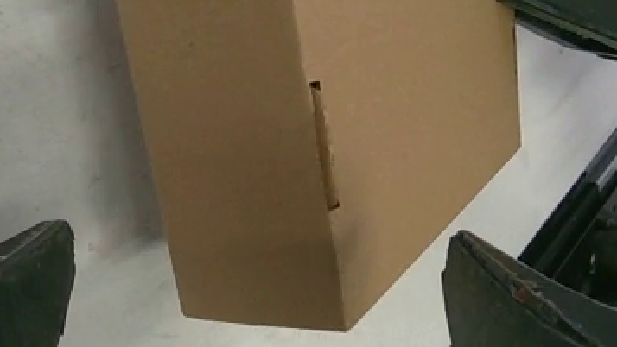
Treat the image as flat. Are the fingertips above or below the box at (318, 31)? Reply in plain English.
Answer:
In the image, the fingertips are below the box at (318, 31).
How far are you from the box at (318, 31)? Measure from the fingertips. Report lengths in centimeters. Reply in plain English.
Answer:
About 5.0 cm from the box at (318, 31).
